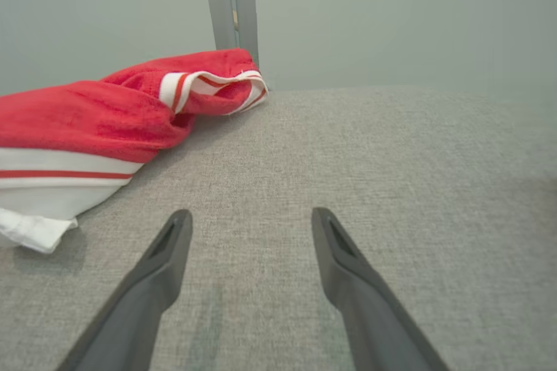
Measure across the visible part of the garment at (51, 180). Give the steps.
Physical size ≈ 7.6 cm
Endpoints: (27, 91), (65, 230)
Size in pixels = sqrt((65 - 27)^2 + (230 - 91)^2) = 144 px
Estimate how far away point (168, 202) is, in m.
0.18
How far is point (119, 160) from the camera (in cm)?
18.0
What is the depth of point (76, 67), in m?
0.57
